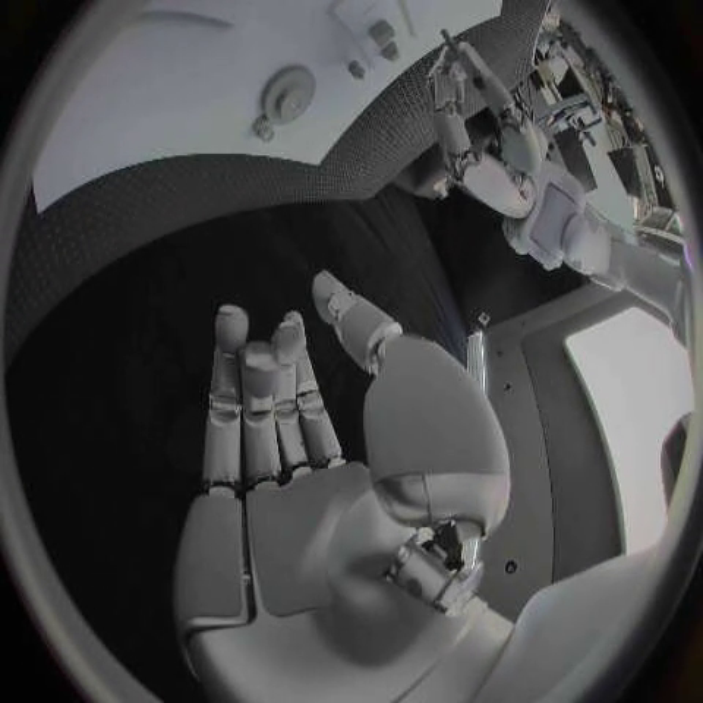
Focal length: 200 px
Compared with the spot at (393,155), is the spot at (495,337) closer to the camera? -> no
does the spot at (475,254) sit closer to the lens than the spot at (431,167) does -> no
Please report the distance between the lens and the spot at (349,154). I need it in m. -> 0.33 m, roughly.
How far is the spot at (473,261) from where the picture was taken? I need it in m. -> Around 2.33 m.
Let me know the depth of the spot at (465,240). I need it in m. -> Approximately 2.26 m.
